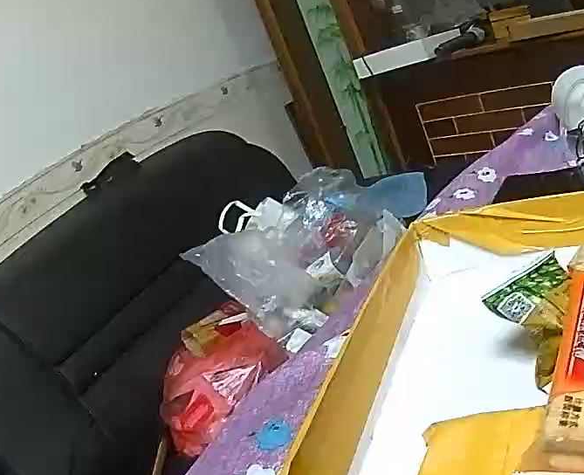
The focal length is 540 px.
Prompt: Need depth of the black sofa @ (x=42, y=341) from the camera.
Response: 95 cm

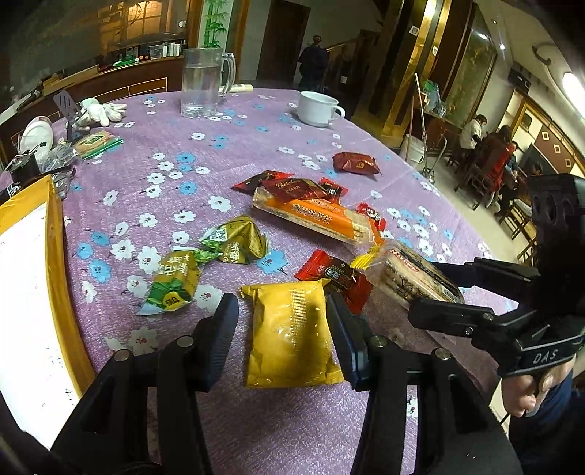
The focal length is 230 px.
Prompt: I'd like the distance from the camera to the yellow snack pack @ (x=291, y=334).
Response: 13 cm

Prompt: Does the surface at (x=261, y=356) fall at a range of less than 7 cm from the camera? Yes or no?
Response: no

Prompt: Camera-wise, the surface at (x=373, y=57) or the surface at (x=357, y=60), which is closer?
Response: the surface at (x=373, y=57)

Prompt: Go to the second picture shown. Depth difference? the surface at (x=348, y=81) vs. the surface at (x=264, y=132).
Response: 235 cm

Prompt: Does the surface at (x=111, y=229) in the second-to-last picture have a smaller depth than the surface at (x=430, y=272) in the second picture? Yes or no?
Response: no

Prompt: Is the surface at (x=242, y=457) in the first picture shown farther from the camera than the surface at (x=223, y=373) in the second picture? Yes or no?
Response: yes

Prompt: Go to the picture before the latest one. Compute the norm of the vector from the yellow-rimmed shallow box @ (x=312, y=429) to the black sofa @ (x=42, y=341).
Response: 91 cm

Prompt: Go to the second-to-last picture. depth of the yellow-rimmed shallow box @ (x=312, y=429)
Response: 20 cm

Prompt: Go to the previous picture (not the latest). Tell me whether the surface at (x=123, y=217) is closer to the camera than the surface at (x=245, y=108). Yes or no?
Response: yes

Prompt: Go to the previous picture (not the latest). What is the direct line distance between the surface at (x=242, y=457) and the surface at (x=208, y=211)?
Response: 109 cm

